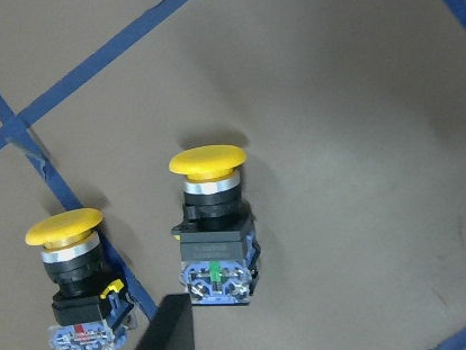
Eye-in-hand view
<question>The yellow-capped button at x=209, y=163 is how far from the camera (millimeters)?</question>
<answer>255 mm</answer>
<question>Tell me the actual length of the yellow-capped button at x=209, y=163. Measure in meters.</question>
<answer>0.038 m</answer>
